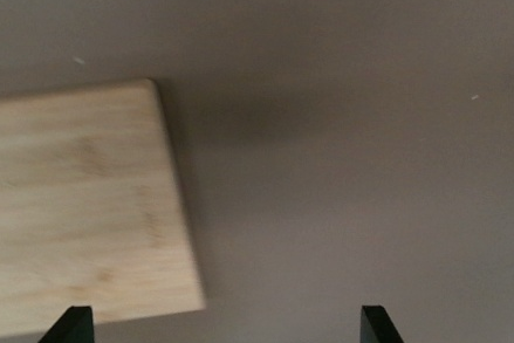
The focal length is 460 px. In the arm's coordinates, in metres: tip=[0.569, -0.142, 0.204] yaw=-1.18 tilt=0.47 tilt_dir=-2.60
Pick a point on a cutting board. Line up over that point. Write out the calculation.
Cutting board: pixel (38, 203)
Spot straight below the gripper: (219, 81)
Gap right in the image ≈ -0.154 m
Gap up in the image ≈ -0.090 m
Image right, in the arm's axes = (cos(yaw), sin(yaw)) = (cos(-1.18), sin(-1.18)) = (0.381, -0.925)
Image up, in the arm's axes = (-sin(yaw), cos(yaw)) = (0.925, 0.381)
Move = gap right × image right + gap up × image up = -0.154 × (0.381, -0.925) + (-0.090) × (0.925, 0.381) = (-0.142, 0.108) m
New position = tip + move = (0.569, -0.142) + (-0.142, 0.108) = (0.427, -0.034) m
Distance to move = √((-0.142)² + 0.108²) = 0.178 m
Lined up before the move (within 0.02 m)? 0.178 ≥ 0.02, so no
